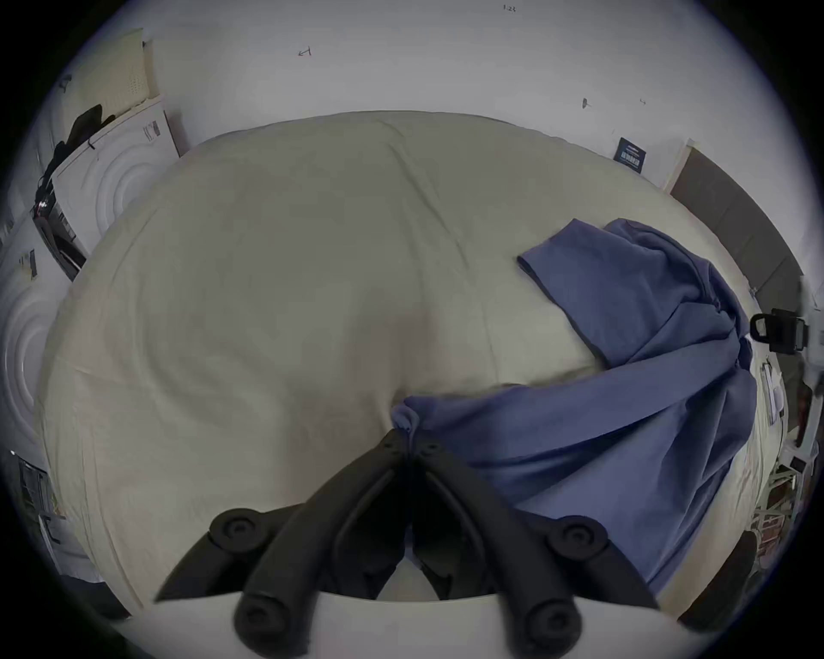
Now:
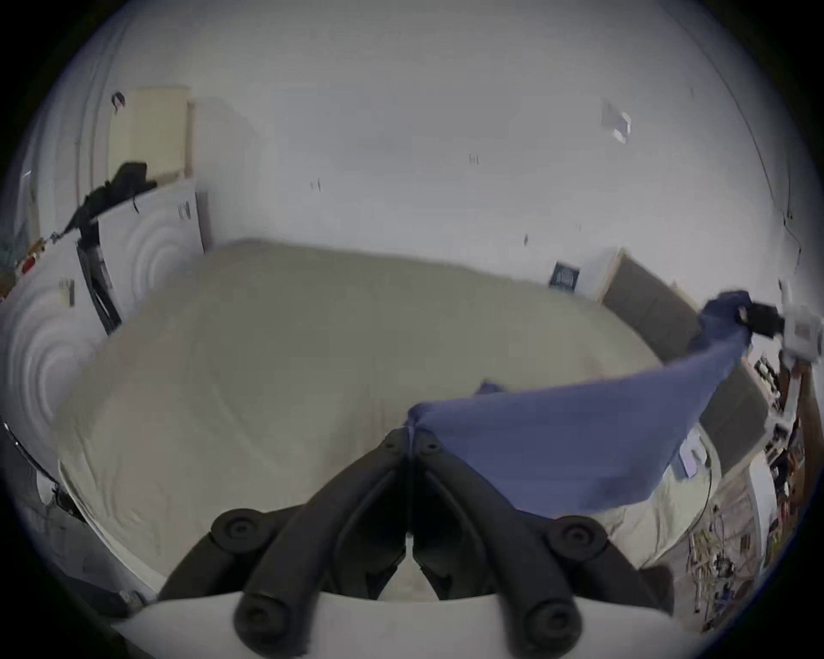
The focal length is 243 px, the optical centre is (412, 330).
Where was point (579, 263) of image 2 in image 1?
[644, 146]
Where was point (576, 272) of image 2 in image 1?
[642, 153]
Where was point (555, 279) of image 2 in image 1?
[619, 155]
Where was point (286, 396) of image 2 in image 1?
[218, 262]
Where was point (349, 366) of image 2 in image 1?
[348, 193]
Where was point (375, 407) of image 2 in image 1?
[407, 251]
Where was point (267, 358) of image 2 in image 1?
[209, 217]
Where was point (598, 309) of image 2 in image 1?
[670, 199]
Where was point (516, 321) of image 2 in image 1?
[599, 176]
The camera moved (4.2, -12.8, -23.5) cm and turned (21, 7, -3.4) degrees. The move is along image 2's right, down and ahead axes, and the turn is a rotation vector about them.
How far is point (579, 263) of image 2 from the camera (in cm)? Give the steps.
In image 1: (644, 146)
Lens distortion: too large to triangulate
Estimated depth ≈ 108.2 cm
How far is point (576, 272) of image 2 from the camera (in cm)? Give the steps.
In image 1: (642, 153)
Lens distortion: too large to triangulate
Estimated depth ≈ 111.2 cm
